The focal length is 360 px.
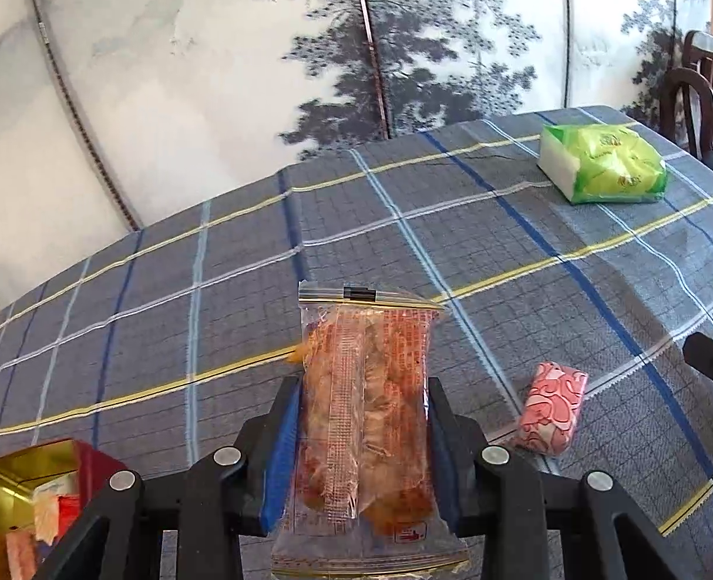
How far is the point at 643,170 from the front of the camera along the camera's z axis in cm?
28.0

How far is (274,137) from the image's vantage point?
56.4 centimetres

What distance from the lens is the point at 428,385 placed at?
10.6cm

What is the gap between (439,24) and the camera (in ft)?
1.61

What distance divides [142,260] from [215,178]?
0.819 feet

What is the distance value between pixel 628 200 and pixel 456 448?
373 millimetres

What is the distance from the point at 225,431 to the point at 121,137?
0.53 metres

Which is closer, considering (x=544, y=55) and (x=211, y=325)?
(x=211, y=325)

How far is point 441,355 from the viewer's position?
0.24 m

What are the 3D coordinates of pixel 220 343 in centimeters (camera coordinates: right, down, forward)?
(-11.0, 4.3, 27.7)

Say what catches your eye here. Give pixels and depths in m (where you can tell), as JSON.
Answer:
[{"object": "green tissue pack", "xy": [606, 163], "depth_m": 0.284}, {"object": "checked tablecloth", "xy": [483, 260], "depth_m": 0.287}, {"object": "pink wrapped snack", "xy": [553, 413], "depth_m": 0.166}, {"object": "painted folding screen", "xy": [248, 71], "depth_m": 0.473}, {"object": "gold-lined red box", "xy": [7, 484]}]

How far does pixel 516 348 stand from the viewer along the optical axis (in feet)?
0.74

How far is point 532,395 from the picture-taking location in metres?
0.18

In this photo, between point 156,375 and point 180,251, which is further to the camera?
point 180,251

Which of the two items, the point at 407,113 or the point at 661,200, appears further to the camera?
the point at 407,113

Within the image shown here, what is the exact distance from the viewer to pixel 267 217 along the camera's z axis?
391 mm

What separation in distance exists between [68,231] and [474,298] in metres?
0.72

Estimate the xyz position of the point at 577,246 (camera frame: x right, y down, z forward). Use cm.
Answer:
(19.7, -3.9, 27.8)
